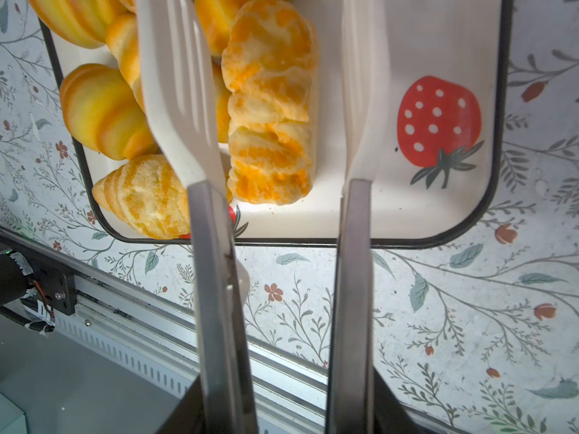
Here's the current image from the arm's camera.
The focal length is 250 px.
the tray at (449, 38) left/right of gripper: Right
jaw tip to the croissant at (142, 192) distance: 6.4 inches
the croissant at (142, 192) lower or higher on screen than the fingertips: Higher
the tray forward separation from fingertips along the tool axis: 4.3 inches
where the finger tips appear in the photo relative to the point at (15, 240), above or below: Below
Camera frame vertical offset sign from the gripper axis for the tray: Up
